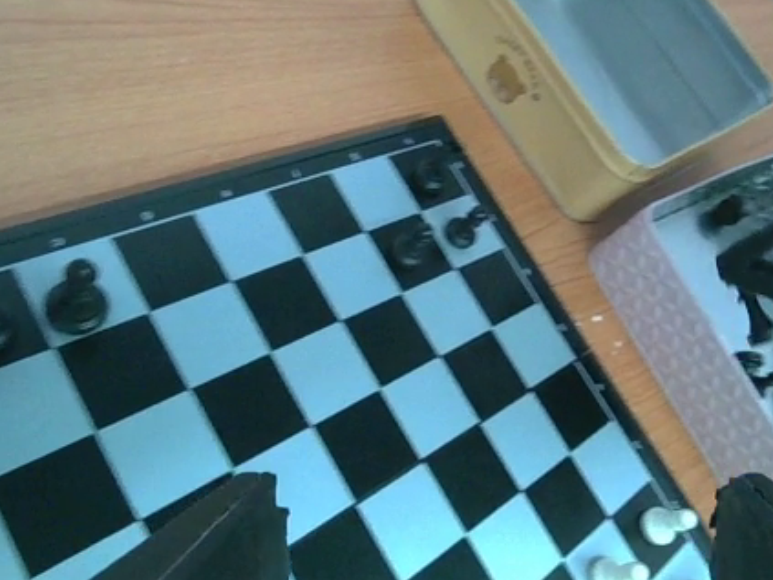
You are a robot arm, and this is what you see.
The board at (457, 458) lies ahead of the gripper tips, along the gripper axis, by 15 centimetres.
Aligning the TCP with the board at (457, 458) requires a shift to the left.
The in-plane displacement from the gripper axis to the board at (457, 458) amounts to 2 centimetres to the left and 12 centimetres down.
